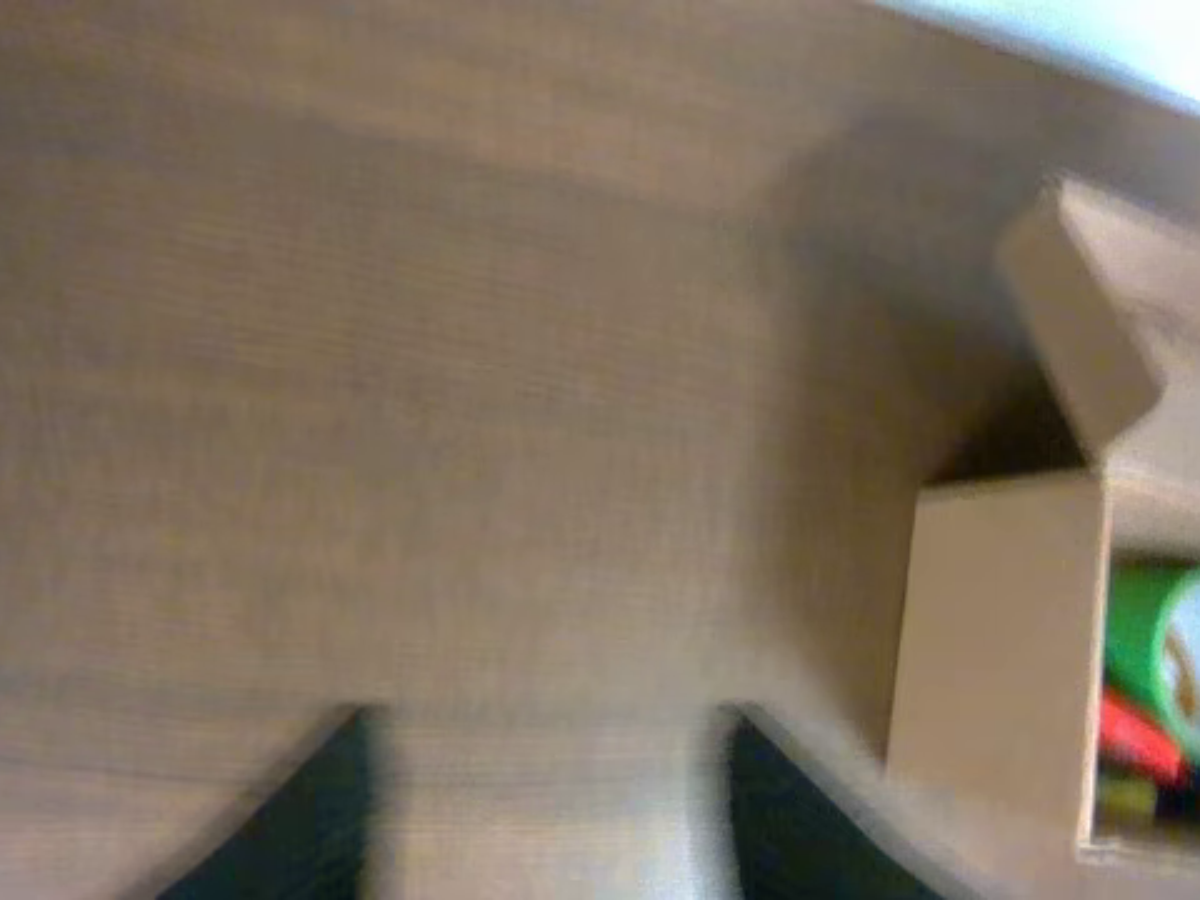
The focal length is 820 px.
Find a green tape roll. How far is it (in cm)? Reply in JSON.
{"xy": [1196, 661], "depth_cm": 39.5}
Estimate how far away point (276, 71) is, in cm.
34.2
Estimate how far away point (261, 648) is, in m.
0.31
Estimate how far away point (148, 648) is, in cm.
29.5
